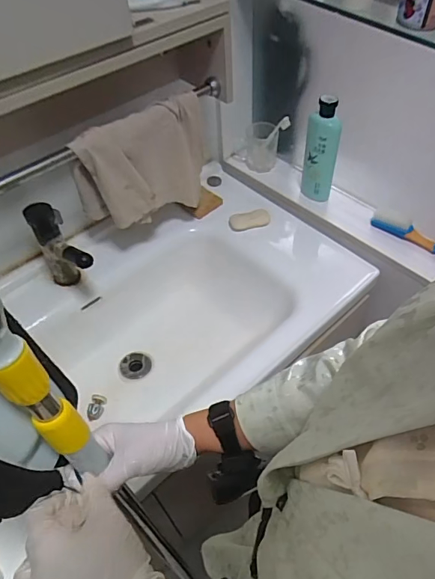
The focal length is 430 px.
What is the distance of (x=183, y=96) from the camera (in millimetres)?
809

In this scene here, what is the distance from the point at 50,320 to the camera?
0.858 m

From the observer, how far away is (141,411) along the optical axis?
85.9 centimetres

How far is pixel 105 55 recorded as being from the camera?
634 millimetres

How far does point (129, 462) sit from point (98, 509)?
5.9 centimetres

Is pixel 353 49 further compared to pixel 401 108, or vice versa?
pixel 401 108

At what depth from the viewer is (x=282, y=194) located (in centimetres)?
110.4

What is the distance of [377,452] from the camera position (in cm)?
23.6

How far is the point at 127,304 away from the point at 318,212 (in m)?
0.472

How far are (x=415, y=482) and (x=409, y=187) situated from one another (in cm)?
91.0

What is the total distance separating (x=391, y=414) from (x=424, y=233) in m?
0.746

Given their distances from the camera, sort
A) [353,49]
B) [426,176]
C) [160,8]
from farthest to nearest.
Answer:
[426,176] → [353,49] → [160,8]

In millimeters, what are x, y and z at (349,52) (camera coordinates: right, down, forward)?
(231, -400, 787)

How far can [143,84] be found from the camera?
31.02 inches

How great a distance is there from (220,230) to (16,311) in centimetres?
43.6

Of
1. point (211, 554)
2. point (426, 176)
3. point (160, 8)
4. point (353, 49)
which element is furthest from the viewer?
point (426, 176)

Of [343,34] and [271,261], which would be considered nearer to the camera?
[343,34]

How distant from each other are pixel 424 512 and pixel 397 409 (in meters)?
0.061

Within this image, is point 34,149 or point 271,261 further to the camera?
point 271,261

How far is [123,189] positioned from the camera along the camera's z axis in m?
0.793

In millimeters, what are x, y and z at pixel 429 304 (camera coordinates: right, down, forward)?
(133, 10, 258)

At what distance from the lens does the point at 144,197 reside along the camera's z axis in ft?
2.685

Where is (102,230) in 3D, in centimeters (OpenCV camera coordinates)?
(-23.1, -11.4, 94.5)
